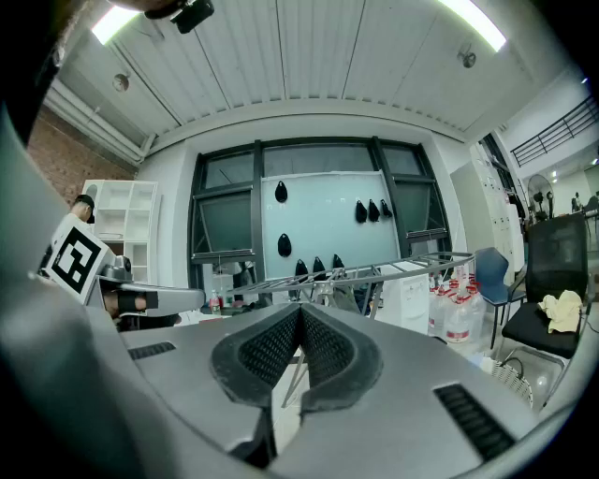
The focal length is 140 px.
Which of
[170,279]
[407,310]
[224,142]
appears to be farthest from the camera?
[224,142]

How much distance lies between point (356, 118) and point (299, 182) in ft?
3.86

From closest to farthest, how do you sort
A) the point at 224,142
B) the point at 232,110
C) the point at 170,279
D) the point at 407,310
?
the point at 407,310 < the point at 170,279 < the point at 232,110 < the point at 224,142

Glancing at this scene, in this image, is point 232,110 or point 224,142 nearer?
point 232,110

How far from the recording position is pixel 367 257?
156.1cm

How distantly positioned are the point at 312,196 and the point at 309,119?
3.299 feet

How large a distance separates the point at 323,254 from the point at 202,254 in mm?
1440

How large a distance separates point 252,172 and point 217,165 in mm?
634

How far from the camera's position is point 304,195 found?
1.68 metres

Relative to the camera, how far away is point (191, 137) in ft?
4.83

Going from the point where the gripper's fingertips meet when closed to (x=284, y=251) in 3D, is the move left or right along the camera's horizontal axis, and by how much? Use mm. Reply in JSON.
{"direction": "left", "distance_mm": 171}

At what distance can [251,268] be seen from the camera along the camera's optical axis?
1694mm

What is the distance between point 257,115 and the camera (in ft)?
4.73

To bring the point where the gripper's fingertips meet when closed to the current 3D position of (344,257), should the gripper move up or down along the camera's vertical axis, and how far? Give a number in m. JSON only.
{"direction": "down", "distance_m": 0.221}

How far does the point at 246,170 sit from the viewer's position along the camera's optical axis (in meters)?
1.85

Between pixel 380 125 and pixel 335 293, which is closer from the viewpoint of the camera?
pixel 335 293

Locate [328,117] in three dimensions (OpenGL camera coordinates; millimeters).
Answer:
(350, 1477, -1489)

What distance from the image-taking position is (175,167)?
1.40 m

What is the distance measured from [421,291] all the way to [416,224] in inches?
46.97

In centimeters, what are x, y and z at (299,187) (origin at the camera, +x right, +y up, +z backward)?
(-0.6, 57.0, -170.2)

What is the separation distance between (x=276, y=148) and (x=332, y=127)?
0.84 meters

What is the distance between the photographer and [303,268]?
1.51m

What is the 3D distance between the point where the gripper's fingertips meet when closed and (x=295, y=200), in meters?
1.64

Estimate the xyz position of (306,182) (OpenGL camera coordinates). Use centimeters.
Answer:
(7.6, 63.5, -171.1)

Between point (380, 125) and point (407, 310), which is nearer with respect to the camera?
point (407, 310)

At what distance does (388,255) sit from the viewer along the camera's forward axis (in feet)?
5.11

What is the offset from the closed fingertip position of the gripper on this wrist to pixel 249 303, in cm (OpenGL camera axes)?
(-63.8, -83.3, -152.9)
